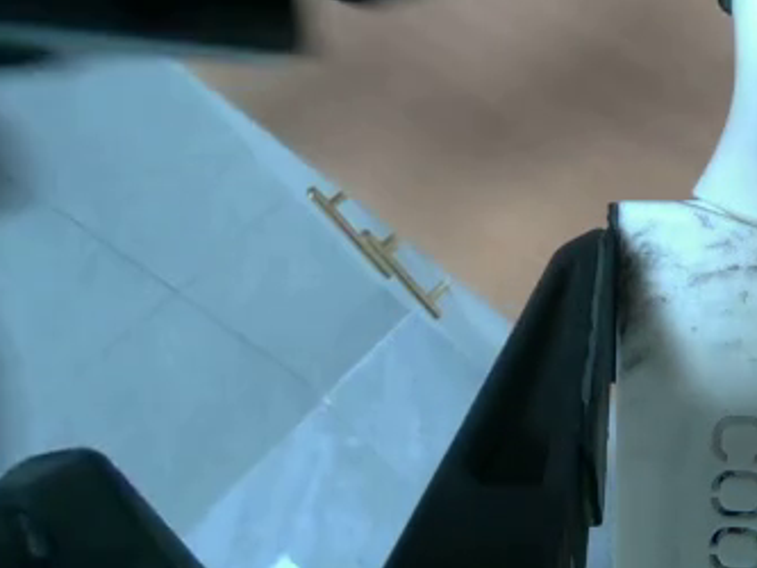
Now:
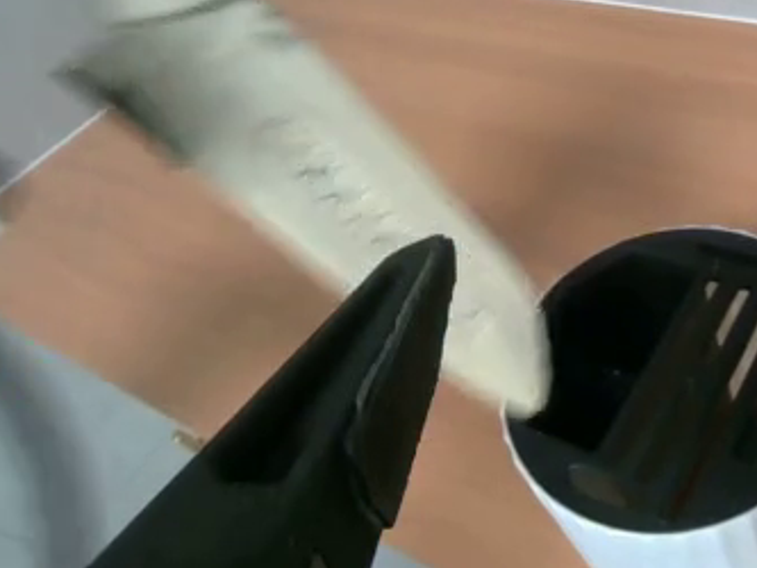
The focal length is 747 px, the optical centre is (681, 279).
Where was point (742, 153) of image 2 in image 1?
out of view
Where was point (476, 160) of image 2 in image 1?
out of view
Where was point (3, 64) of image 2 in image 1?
out of view
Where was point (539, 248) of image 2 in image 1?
[716, 64]
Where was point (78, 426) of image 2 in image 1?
[201, 169]
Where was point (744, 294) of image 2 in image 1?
out of view
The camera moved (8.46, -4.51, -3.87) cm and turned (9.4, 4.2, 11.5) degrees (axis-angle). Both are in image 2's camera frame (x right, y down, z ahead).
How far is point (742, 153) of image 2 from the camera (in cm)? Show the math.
In image 1: out of view, so can't triangulate
Depth ≈ 70.1 cm
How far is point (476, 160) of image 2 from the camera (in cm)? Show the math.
In image 1: out of view, so can't triangulate
Depth ≈ 77.2 cm
